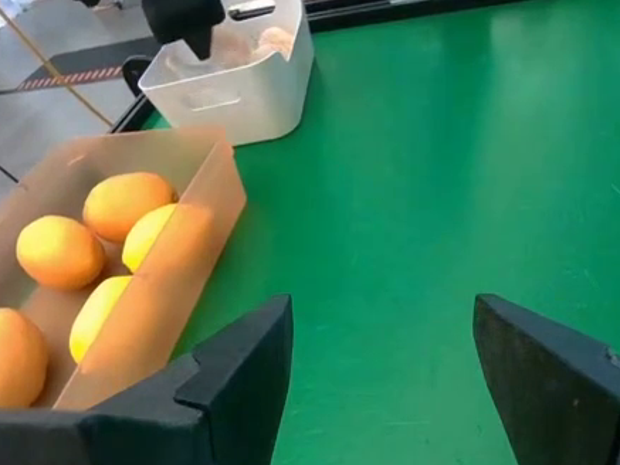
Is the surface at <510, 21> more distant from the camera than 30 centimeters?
yep

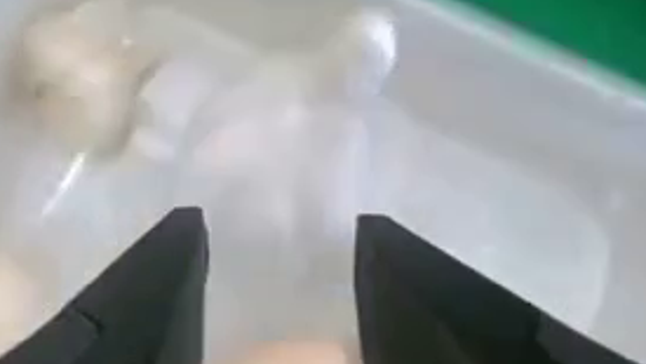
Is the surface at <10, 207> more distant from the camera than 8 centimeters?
yep

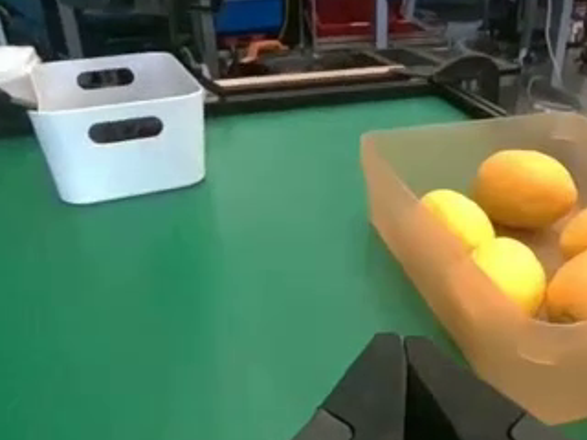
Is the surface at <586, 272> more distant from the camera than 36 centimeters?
nope

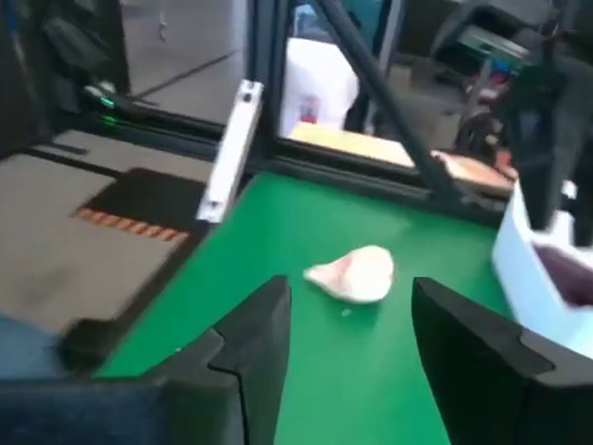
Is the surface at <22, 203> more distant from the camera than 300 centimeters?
nope

